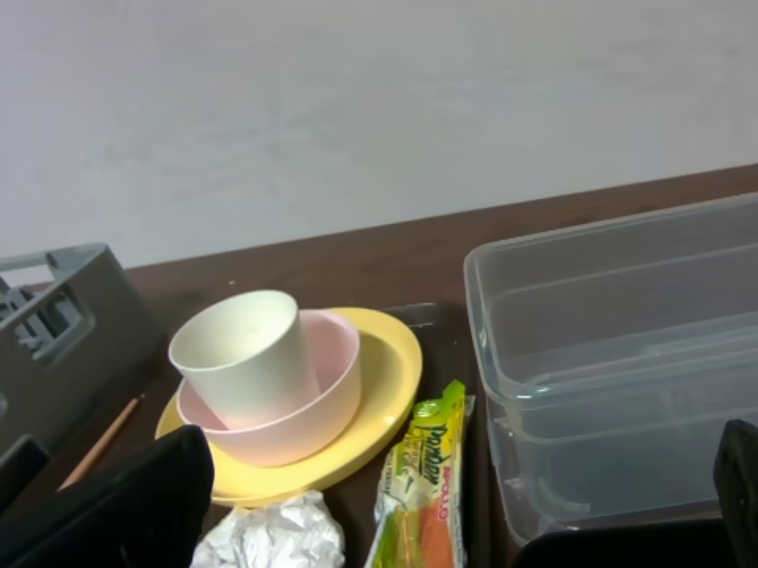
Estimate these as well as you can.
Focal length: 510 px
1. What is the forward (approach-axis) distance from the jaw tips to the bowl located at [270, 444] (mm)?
Around 156 mm
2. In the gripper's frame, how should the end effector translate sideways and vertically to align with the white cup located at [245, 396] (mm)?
Left by 116 mm and down by 103 mm
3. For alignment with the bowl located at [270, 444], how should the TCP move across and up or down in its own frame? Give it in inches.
Left by 4.2 in and down by 5.4 in
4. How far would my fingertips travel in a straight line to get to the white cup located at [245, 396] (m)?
Around 0.221 m
